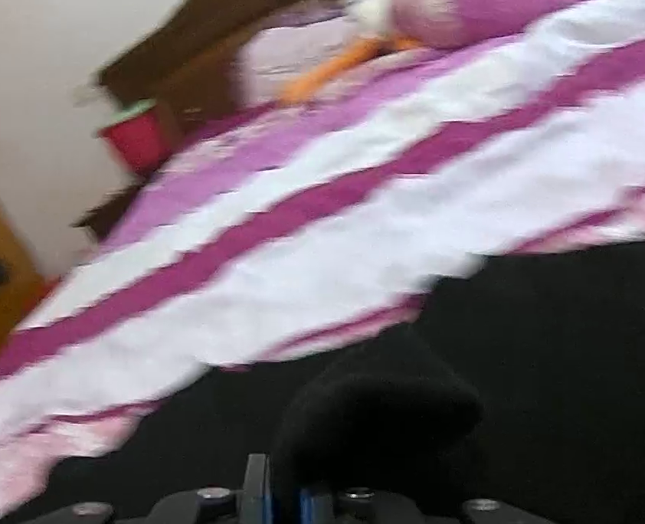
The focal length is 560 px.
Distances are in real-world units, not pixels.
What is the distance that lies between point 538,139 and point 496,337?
0.856 feet

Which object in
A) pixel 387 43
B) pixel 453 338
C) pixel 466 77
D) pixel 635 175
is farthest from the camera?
pixel 387 43

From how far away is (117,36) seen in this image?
7.127 feet

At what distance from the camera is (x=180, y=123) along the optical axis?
218.6 cm

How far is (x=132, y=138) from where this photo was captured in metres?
2.143

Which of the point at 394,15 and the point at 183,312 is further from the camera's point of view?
the point at 394,15

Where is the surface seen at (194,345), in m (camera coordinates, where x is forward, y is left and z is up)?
(0.533, 0.122, -0.079)

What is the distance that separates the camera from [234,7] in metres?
2.038

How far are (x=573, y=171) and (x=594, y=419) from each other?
253 millimetres

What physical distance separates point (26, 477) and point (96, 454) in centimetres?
9.6

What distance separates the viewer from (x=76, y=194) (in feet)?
8.340

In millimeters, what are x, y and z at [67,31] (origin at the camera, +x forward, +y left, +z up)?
(2172, 1076, 1037)

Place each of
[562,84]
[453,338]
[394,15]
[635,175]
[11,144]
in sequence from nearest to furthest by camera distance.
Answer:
[453,338], [635,175], [562,84], [394,15], [11,144]

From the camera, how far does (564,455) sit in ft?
0.739

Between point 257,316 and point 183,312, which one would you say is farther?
point 183,312

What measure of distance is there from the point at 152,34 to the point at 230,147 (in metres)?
0.907

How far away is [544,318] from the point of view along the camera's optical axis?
310 millimetres

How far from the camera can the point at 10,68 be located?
7.433 ft

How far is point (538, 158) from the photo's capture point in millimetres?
471

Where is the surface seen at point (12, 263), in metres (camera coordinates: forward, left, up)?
(2.549, 1.534, 0.023)

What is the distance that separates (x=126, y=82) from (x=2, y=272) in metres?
1.074

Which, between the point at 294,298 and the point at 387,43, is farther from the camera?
the point at 387,43

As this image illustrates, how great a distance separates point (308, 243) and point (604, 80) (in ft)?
1.236
